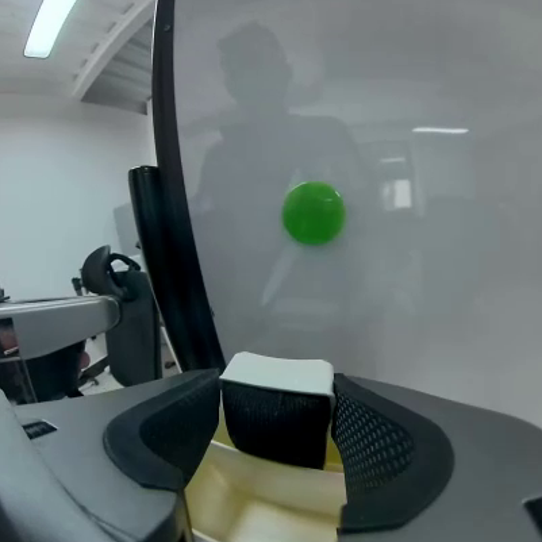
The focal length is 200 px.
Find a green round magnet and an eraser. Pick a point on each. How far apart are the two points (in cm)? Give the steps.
Green round magnet: pixel (312, 212), depth ~ 9.9 cm
Eraser: pixel (277, 400), depth ~ 8.0 cm
Gap in the image plane ~ 8.7 cm
Depth gap = 9.9 - 8.0 = 1.9 cm
Distance = sqrt(gap in the image plane**2 + depth gap**2) = sqrt(8.7**2 + 1.9**2) = 8.9 cm
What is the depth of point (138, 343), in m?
0.539
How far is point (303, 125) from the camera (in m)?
0.089
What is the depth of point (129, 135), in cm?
195.4
